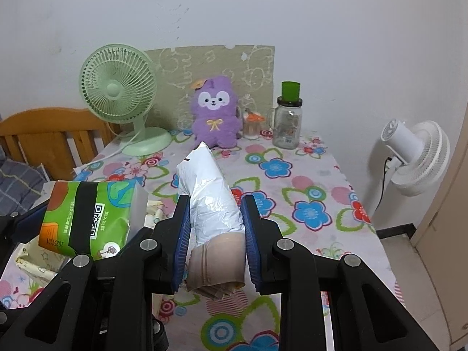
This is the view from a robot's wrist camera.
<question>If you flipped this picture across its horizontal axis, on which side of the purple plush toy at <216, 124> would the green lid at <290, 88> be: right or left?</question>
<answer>Right.</answer>
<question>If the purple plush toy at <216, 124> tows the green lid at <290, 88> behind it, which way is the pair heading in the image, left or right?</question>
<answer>Left.</answer>
